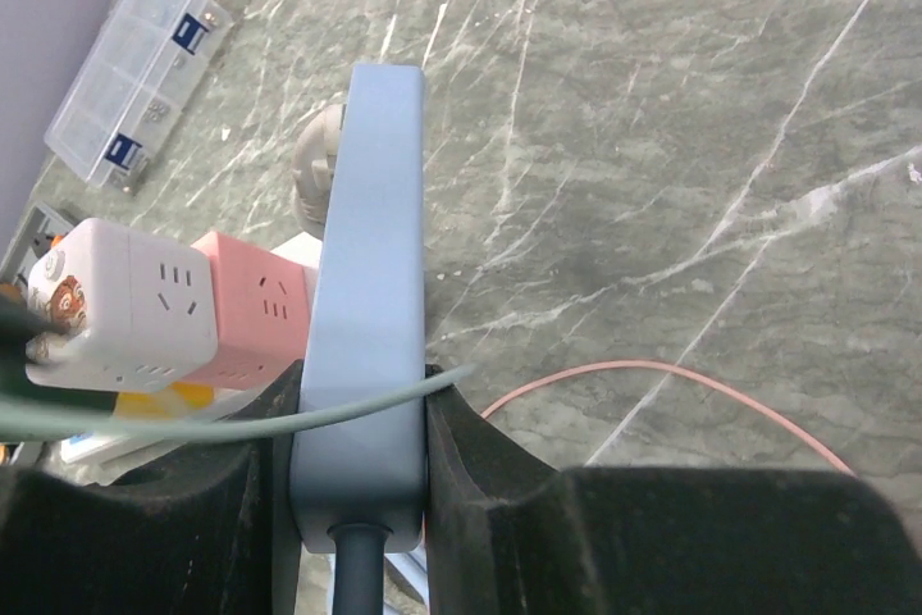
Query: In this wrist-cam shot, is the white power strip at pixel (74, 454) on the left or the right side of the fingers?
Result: From what I can see, left.
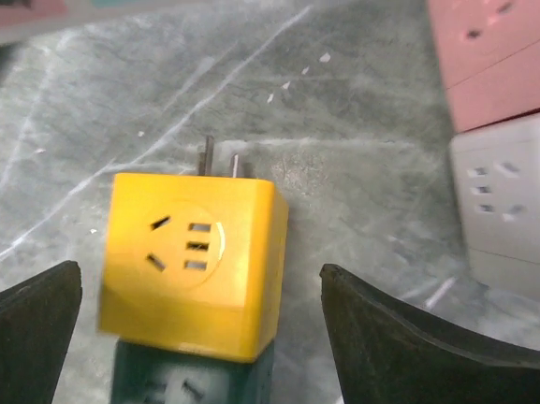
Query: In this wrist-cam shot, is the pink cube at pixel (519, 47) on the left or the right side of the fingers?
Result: From what I can see, right.
